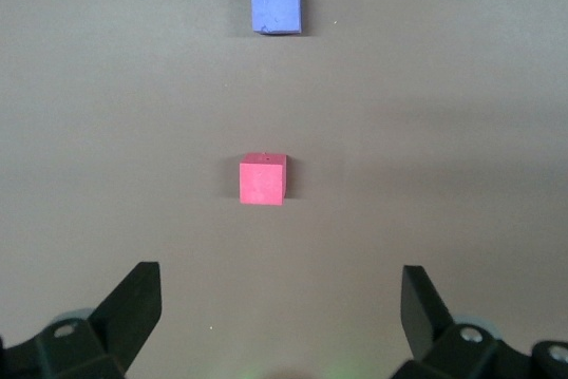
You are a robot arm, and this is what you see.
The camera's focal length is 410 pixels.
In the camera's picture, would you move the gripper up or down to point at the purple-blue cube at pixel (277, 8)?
The answer is up.
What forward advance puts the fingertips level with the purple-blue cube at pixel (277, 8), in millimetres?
Roughly 383 mm.
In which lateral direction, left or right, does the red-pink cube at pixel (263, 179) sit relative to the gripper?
Pretty sure it's left.
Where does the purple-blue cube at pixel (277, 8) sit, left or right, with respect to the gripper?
Confirmed: left.
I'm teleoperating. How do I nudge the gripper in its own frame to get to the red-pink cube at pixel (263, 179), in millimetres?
Go 52 mm left, 37 mm down and 404 mm forward.
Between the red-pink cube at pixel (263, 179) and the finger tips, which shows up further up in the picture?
In the picture, the red-pink cube at pixel (263, 179) appears further up.
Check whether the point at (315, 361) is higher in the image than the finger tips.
No.
